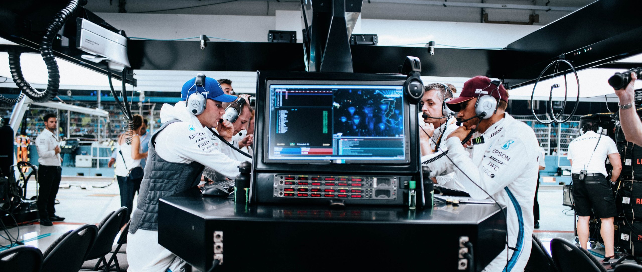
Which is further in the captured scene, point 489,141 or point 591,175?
point 591,175

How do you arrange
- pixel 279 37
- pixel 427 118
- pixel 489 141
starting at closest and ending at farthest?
pixel 489 141 < pixel 427 118 < pixel 279 37

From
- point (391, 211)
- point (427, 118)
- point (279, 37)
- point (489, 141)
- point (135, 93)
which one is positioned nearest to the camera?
point (391, 211)

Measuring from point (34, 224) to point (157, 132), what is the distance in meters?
5.07

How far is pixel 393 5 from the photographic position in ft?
20.3

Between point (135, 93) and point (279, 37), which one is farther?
point (135, 93)

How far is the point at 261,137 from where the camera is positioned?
1.17 metres

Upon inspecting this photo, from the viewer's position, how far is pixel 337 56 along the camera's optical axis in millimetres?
1450

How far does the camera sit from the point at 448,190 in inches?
55.6

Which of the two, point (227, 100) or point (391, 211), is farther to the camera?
point (227, 100)

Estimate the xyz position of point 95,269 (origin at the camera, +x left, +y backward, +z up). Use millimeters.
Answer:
(1561, -2299, -922)

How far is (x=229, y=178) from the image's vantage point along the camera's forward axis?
79.0 inches

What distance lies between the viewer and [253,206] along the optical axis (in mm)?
1067

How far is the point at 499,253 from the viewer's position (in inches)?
40.1

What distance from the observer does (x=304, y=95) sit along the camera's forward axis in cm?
119

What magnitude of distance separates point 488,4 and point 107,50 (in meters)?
6.08

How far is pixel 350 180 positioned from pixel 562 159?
41.9 ft

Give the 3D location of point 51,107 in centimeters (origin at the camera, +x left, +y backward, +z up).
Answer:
(573, -705, 61)

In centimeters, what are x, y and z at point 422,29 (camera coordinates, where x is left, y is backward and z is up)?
(-166, -545, 174)

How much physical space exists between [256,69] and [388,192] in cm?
314

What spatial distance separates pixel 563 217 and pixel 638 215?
2.33 m

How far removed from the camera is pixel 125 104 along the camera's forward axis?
3.28 m

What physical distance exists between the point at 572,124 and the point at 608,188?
999 centimetres
